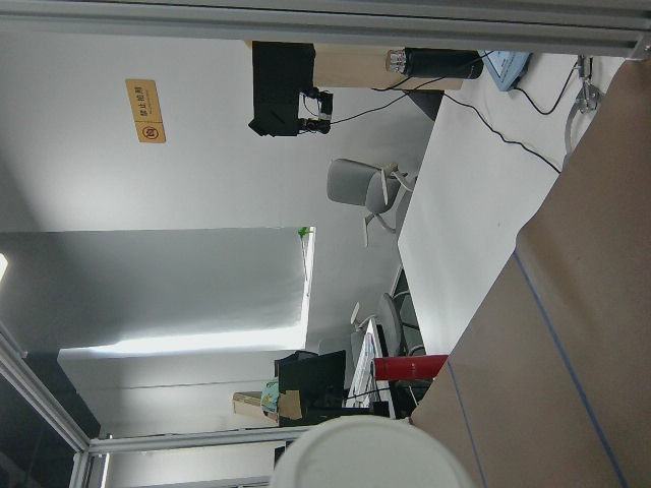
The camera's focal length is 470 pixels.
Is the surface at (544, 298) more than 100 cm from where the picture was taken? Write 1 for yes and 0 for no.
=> 0
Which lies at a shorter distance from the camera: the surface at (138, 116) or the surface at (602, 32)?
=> the surface at (602, 32)
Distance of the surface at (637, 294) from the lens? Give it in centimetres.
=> 54.4 cm
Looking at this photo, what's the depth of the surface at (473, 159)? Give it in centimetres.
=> 117.9 cm
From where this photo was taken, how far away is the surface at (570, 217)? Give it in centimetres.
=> 65.8 cm
